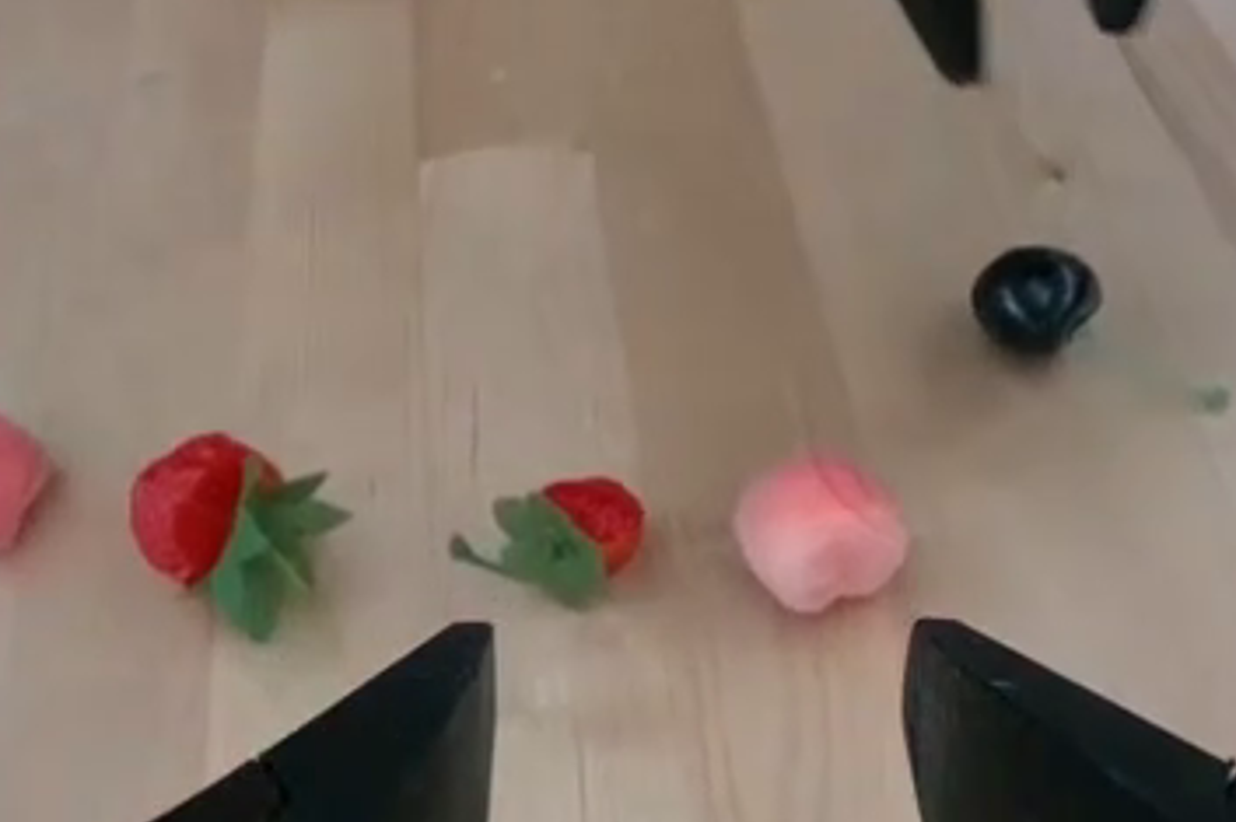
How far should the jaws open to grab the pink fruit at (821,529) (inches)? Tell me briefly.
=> Best guess: 1.1 inches.
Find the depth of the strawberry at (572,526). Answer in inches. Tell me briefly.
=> About 8.5 inches.
